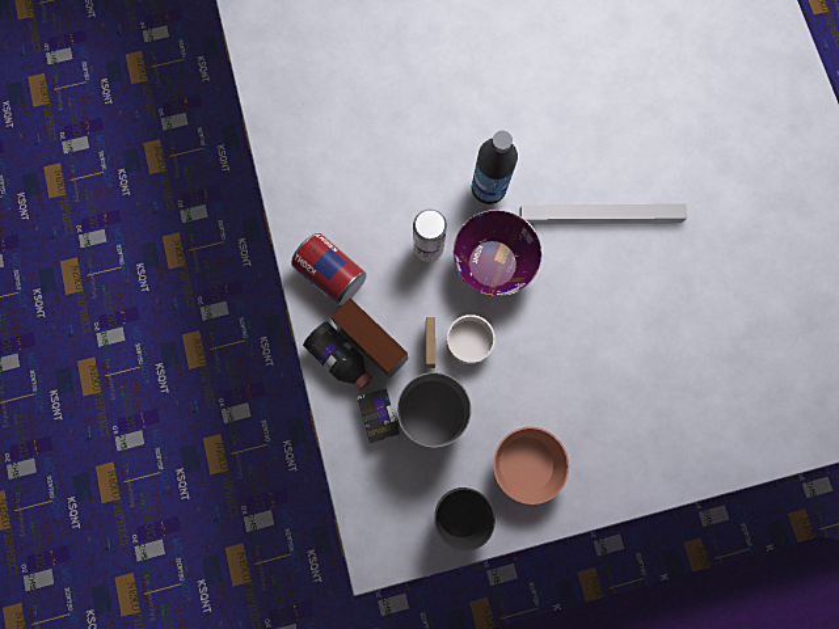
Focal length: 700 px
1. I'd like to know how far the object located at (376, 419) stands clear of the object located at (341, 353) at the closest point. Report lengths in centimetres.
0.9 cm.
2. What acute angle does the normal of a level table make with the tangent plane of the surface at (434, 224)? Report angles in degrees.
90°.
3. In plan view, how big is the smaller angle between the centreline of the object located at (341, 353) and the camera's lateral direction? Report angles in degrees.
44°.
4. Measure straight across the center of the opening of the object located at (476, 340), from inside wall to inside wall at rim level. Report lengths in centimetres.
7.3 cm.
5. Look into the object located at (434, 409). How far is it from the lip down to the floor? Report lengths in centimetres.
10.9 cm.
